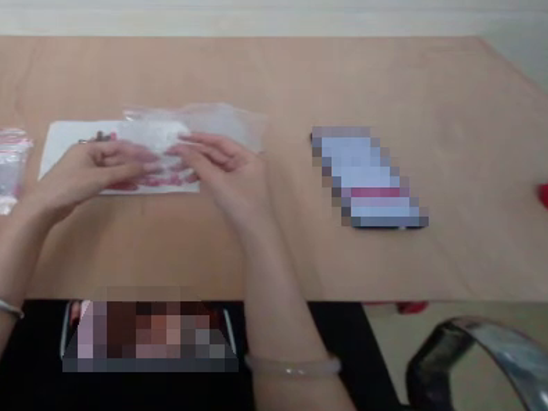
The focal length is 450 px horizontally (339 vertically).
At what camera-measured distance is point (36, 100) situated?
52.5 centimetres

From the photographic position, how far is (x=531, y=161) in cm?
64.3

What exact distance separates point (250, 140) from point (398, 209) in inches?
6.91

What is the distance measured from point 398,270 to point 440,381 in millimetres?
166

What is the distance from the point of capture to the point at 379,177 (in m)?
0.545

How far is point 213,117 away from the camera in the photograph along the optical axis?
0.551 meters

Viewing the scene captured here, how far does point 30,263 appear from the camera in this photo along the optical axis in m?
0.330

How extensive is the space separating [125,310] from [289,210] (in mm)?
206

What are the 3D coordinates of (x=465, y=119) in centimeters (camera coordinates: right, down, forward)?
(24.4, -15.6, 67.3)

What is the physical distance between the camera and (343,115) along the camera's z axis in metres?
0.638

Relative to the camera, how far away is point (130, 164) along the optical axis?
39.2 centimetres

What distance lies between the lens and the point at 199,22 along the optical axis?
0.659m

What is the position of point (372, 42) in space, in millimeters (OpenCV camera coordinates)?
(168, -349, 755)

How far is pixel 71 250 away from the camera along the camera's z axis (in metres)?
0.439

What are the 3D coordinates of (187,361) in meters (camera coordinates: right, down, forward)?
(-0.080, 0.173, 0.454)
